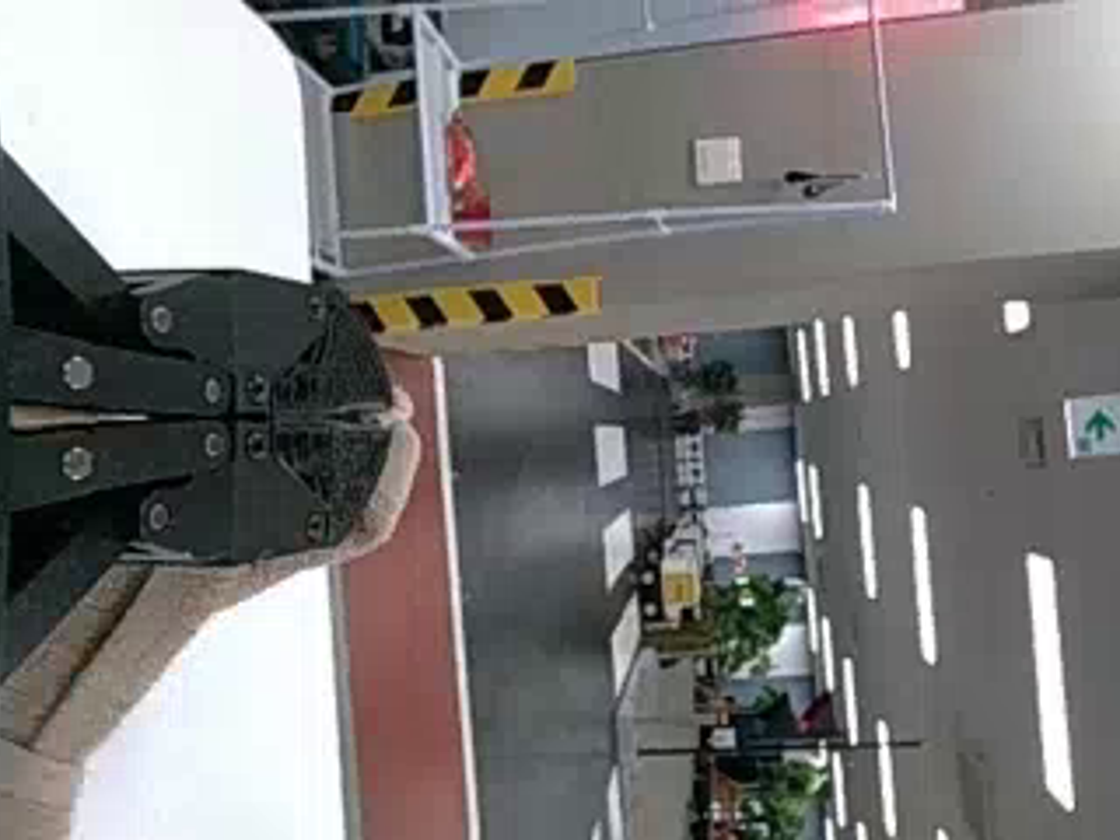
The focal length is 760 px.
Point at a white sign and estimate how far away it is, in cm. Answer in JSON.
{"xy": [1100, 414], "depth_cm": 280.8}
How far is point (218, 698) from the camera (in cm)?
45.9
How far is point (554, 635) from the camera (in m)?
4.698
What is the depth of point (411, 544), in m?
2.713
